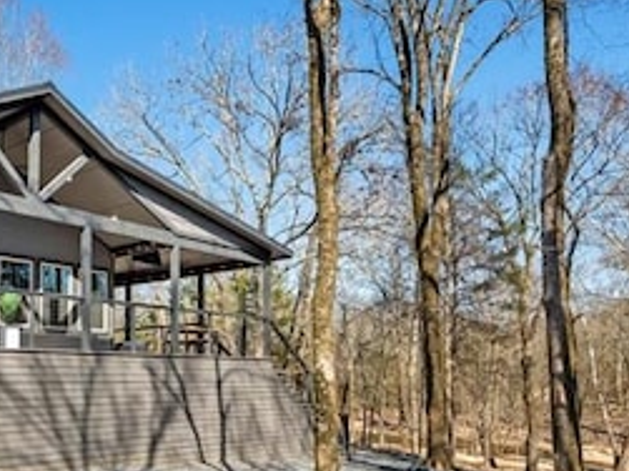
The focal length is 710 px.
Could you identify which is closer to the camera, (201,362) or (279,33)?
(201,362)

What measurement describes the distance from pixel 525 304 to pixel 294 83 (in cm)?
853

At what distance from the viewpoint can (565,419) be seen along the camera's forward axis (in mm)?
8718

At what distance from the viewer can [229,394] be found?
1165 cm

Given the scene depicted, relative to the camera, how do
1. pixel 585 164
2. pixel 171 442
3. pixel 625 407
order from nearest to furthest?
pixel 171 442 < pixel 585 164 < pixel 625 407

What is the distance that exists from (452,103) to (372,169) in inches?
247

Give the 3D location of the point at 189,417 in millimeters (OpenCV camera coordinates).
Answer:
(-1988, 2874, 10809)

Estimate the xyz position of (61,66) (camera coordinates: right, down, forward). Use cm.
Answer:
(-820, -546, 2225)

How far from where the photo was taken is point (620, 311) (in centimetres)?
2667

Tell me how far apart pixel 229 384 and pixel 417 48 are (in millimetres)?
6979

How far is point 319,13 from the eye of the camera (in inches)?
224

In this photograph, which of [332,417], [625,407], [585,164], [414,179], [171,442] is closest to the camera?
[332,417]

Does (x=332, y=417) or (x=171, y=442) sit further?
(x=171, y=442)

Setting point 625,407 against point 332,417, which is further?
point 625,407

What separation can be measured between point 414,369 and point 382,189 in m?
5.87

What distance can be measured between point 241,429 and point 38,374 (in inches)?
162

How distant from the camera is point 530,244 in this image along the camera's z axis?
2086 centimetres

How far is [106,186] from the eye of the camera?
11.6 metres

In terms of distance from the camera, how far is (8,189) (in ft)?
37.1

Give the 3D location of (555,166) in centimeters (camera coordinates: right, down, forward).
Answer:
(263, -74, 903)

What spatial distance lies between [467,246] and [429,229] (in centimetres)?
998

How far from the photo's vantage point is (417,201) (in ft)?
42.6

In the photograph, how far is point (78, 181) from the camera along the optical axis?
11.7m
